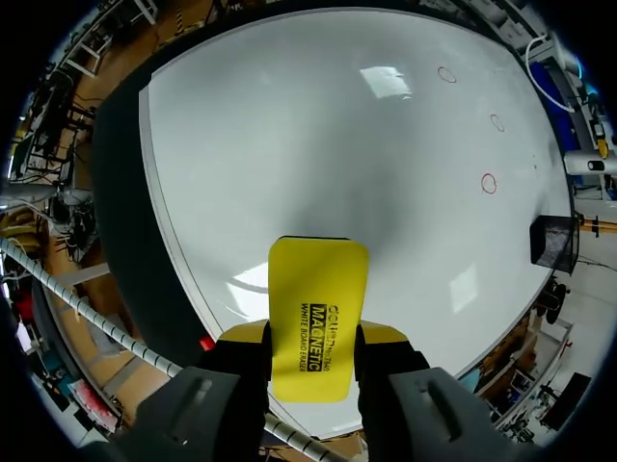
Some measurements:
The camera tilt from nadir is 4 degrees.
